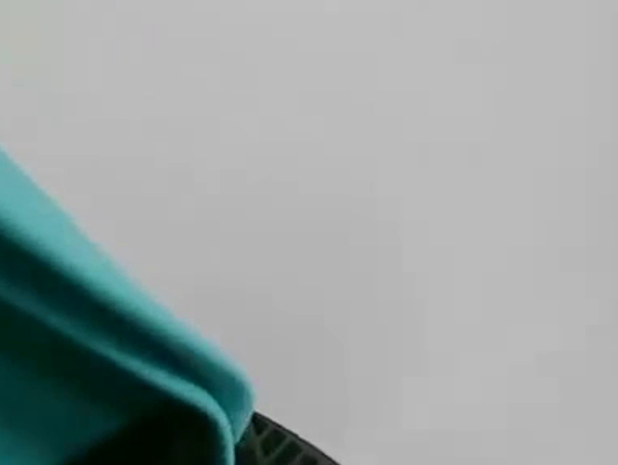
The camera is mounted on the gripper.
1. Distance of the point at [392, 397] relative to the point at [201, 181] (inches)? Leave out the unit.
5.5
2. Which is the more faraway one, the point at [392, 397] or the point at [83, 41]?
point at [392, 397]
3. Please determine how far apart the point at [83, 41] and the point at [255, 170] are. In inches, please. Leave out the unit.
3.5
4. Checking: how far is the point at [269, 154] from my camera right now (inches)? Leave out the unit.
12.9
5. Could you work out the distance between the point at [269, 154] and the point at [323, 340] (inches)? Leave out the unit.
3.6
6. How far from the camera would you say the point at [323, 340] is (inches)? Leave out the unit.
13.6
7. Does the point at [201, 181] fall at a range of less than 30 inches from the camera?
Yep
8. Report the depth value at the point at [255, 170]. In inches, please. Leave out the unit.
12.9
